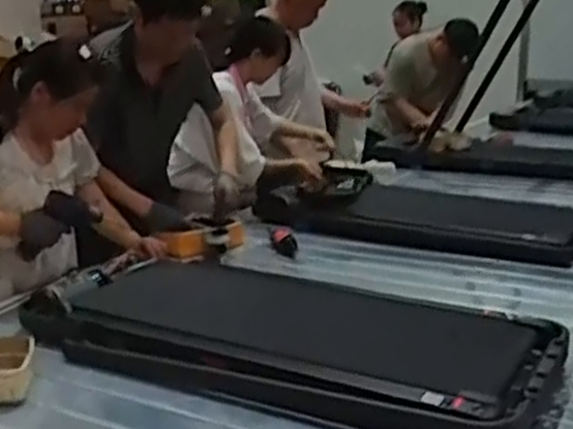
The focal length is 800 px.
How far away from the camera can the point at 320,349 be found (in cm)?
191.6

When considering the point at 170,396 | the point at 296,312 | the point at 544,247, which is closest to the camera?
the point at 170,396

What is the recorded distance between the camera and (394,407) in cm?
141.9

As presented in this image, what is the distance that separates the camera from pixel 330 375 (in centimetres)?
148.8

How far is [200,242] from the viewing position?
2.610 m

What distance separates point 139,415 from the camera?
1.552m

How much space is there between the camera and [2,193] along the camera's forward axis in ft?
6.588

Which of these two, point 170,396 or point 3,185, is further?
point 3,185

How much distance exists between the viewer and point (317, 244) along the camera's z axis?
2968mm

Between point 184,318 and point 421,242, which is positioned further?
point 421,242

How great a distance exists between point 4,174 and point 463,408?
1282 mm

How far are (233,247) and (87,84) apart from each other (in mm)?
859

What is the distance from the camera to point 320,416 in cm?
147.2

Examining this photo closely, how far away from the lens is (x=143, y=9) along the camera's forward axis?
2315 millimetres

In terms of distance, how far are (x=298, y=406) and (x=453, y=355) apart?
0.418 metres

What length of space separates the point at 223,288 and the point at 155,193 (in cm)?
73.5

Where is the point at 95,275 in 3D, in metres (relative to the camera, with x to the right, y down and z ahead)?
(-0.498, 0.159, 2.063)

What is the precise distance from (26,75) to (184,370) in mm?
1004

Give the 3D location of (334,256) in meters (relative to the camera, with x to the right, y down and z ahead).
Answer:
(0.173, 0.154, 2.900)

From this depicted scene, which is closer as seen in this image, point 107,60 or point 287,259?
point 107,60

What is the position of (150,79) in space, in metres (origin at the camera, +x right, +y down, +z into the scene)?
(-0.418, -0.415, 2.460)

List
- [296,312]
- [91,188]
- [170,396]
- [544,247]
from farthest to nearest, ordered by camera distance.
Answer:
[544,247]
[91,188]
[296,312]
[170,396]

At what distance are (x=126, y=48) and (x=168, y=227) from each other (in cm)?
58.5
